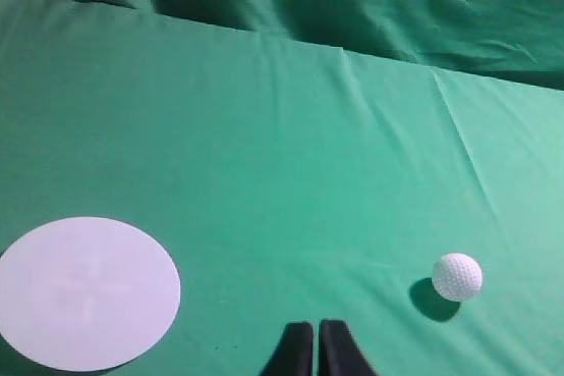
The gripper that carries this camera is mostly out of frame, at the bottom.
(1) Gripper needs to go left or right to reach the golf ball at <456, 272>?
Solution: Right
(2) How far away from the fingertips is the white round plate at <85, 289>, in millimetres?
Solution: 272 millimeters
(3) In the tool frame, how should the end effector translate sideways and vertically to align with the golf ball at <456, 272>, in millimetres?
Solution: 113 millimeters right and 104 millimeters down
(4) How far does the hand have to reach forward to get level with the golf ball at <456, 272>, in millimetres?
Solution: 261 millimeters
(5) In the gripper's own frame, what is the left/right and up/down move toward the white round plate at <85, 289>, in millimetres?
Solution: 157 millimeters left and 90 millimeters down
